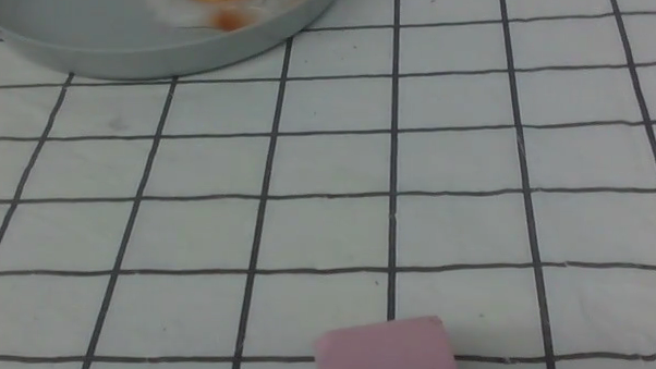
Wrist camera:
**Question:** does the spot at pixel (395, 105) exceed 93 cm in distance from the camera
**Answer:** No.

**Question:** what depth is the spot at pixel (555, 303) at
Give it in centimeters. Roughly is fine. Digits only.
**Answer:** 32

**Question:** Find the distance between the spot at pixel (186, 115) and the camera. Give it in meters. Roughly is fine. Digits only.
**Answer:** 0.41

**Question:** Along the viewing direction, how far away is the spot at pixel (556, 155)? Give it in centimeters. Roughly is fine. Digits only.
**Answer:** 37

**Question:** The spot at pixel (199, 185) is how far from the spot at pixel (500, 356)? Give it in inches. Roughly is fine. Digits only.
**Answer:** 5

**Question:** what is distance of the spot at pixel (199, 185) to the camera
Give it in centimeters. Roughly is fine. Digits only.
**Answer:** 38

